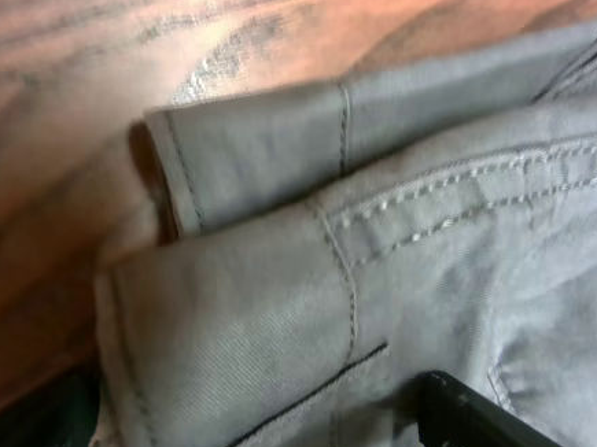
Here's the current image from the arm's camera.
the spot at pixel (187, 252) distance to camera:
8.5 cm
estimated 3D distance, the spot at pixel (187, 252) to the spot at pixel (360, 192):
3.9 cm
distance between the spot at pixel (214, 178) and the spot at pixel (490, 215):
6.4 cm
far object the spot at pixel (559, 202) vs the spot at pixel (360, 192):
The spot at pixel (559, 202)
camera depth of the spot at pixel (360, 376):
9.9 cm
